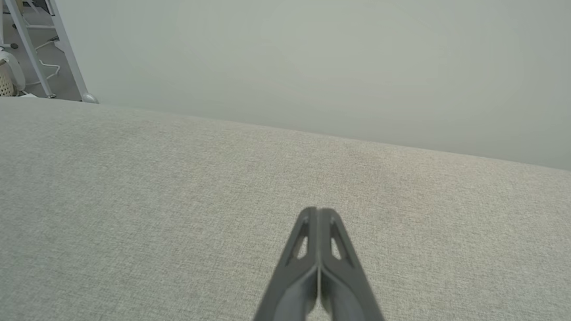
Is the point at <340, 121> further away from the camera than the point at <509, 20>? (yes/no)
Yes.
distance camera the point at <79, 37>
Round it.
69 cm.
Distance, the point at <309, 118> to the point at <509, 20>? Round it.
35 cm.
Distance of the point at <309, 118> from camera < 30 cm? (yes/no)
No.
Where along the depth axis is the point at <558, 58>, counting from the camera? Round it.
47 cm.
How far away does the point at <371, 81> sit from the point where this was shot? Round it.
57 cm.
